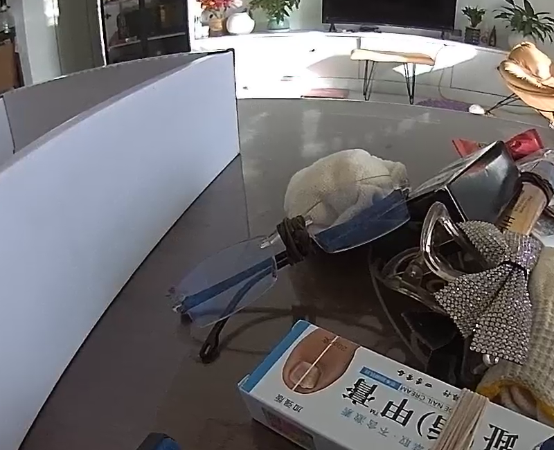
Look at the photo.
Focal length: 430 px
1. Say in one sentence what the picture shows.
A pair of rimless glasses, a boxed nail cream, a sparkly bow hair clip and other small items lie on a dark, shiny tabletop in a sunlit room.
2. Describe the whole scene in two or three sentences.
A glossy dark table holds a cluster of small items, including glasses, a crumpled pale cloth, a black box, a glittery bow clip and a nail cream box. A white panel stands along the left side of the table. Behind it is a bright room with a long white cabinet, potted plants, a dark screen, a stool and a tan chair.
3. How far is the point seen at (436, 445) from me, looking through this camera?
109 mm.
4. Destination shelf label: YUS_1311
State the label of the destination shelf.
The destination shelf label is YUS_1311.
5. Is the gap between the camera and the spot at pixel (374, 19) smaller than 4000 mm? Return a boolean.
True
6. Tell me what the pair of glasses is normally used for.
Glasses are normally worn to help a person see more clearly.
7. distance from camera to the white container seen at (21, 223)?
158 mm, roughly.
